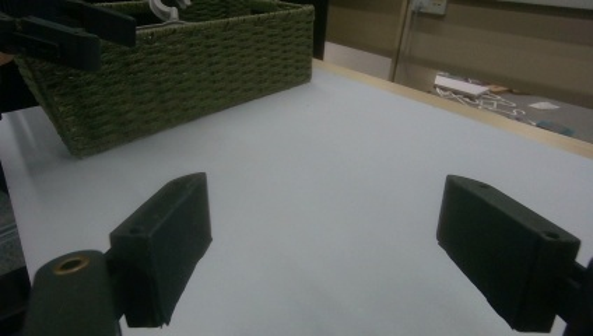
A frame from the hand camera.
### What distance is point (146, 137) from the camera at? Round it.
38 centimetres

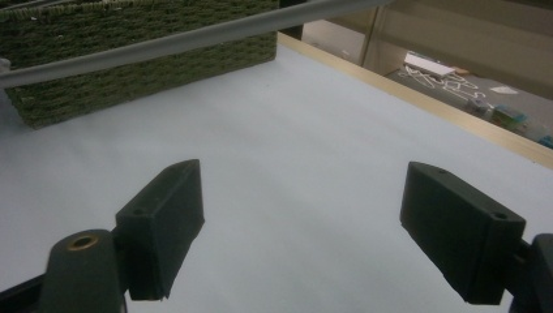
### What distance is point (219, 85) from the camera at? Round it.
43 centimetres

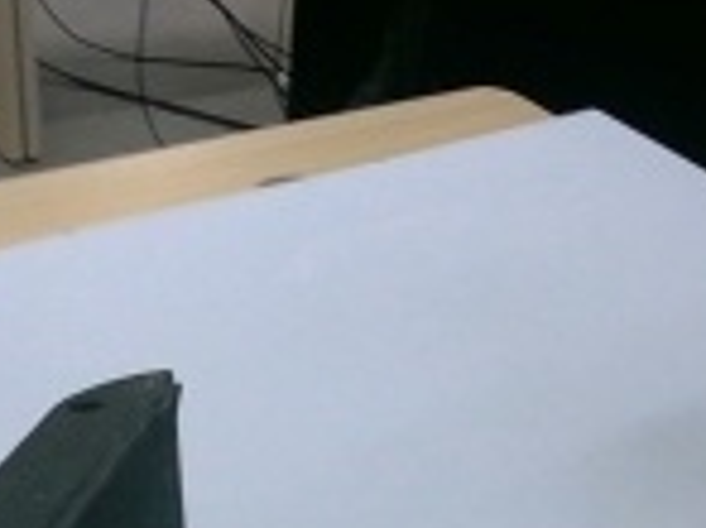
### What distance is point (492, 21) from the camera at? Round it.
151 centimetres

